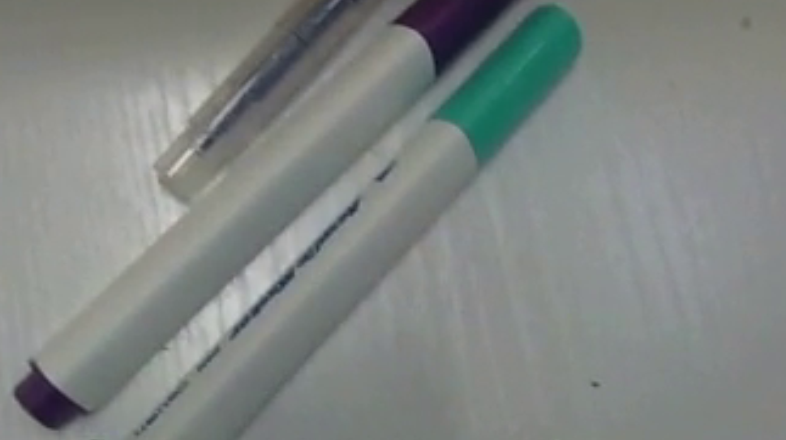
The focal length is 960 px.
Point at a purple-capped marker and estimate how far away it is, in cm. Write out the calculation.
Pixel: (295, 159)
Edges: (256, 144), (310, 200)
Apparent span = √((310 - 256)² + (200 - 144)²) = 78 px
True span ≈ 1.4 cm
Distance from the camera = focal length · true span / apparent span = 960 · 1.4 / 78 = 17.2 cm
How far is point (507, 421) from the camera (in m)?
0.173
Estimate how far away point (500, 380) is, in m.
0.174
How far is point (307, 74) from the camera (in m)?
0.172
